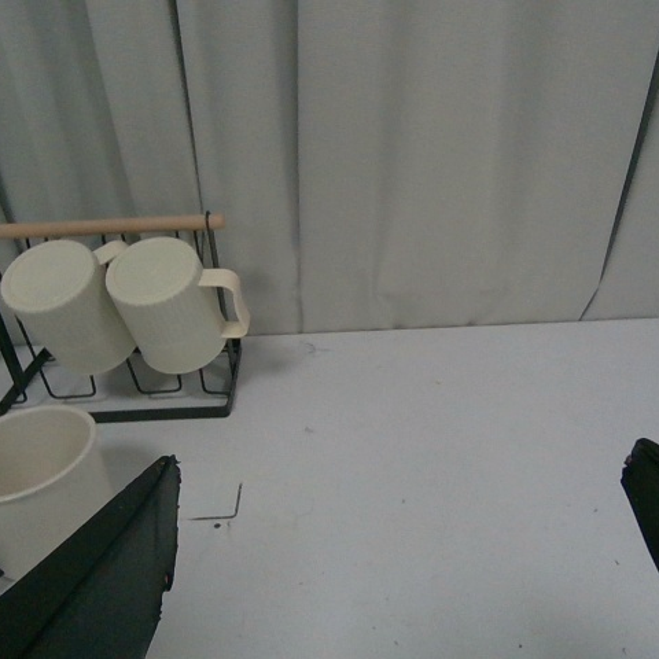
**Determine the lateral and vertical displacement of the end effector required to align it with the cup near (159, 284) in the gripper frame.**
In the gripper's frame, pointing the fingers straight at the cup near (159, 284) calls for a shift of 14.6 centimeters to the left and 10.9 centimeters down.

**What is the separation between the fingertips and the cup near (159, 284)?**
The fingertips are 36.1 centimeters from the cup near (159, 284).

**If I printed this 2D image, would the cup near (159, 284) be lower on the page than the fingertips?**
No.

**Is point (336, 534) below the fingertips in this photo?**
Yes.

